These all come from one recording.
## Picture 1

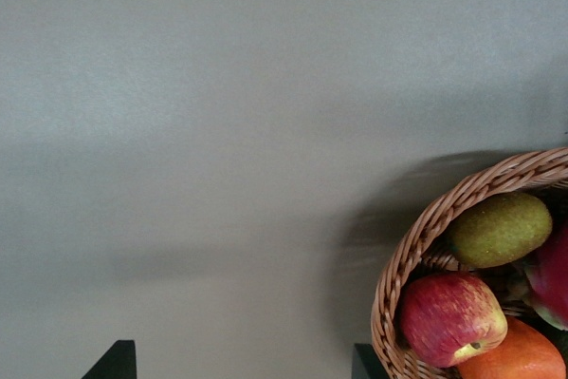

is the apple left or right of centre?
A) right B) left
A)
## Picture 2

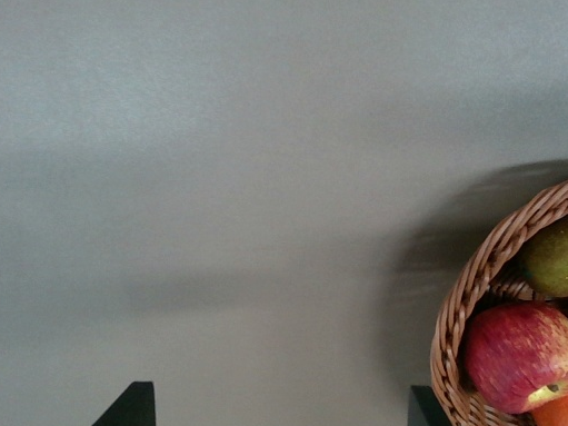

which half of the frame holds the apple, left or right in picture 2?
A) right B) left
A)
